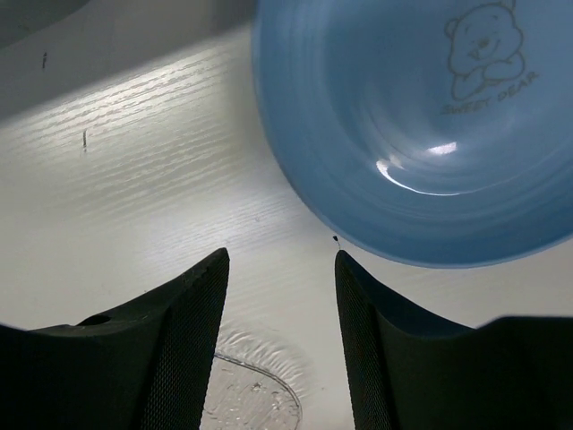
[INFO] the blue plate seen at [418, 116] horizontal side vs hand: right
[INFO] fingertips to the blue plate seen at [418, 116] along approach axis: 6.1 cm
